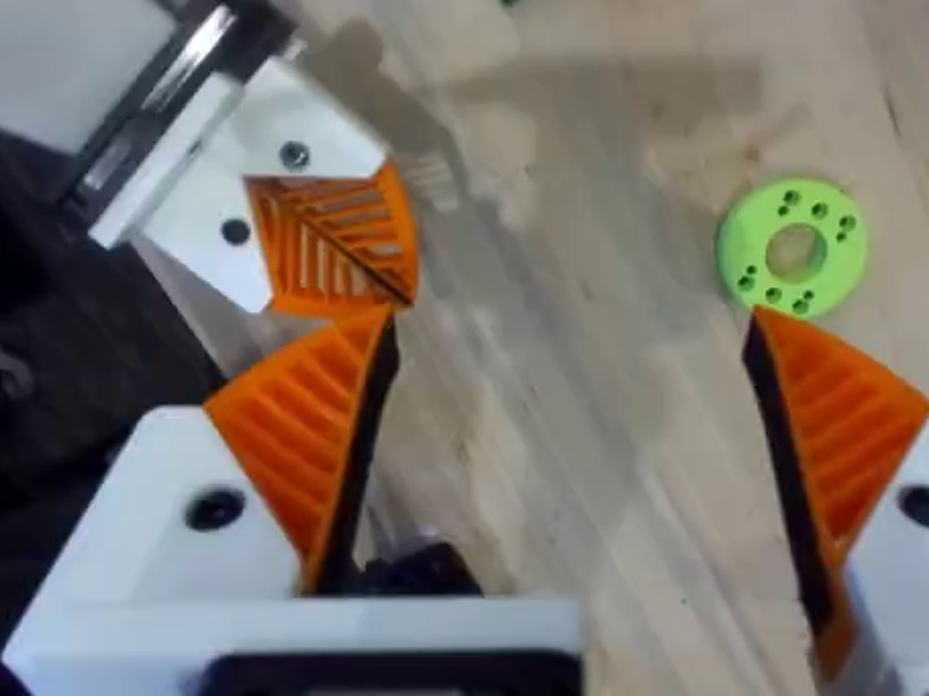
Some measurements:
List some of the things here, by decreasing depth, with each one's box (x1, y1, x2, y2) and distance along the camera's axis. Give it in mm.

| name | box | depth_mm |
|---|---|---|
| black plastic part | [353, 543, 484, 596] | 533 |
| green object | [717, 178, 868, 318] | 453 |
| black plastic part | [184, 488, 245, 533] | 94 |

